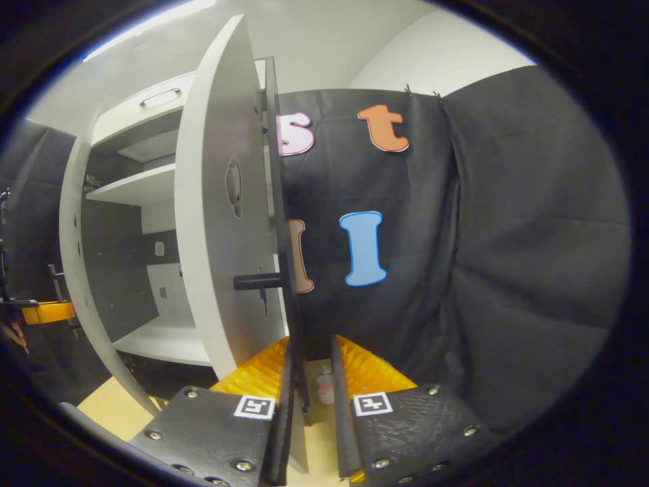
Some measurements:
distance camera to the surface at (455, 319) (meters) = 0.686
the surface at (331, 128) z-depth (meters) = 0.706
the surface at (156, 239) observed depth (meters) = 0.534
camera proximity the surface at (153, 228) vs the surface at (370, 372) = surface at (370, 372)
the surface at (134, 311) / the surface at (153, 228) distance (meters) = 0.305
the surface at (134, 311) z-depth (meters) = 0.418
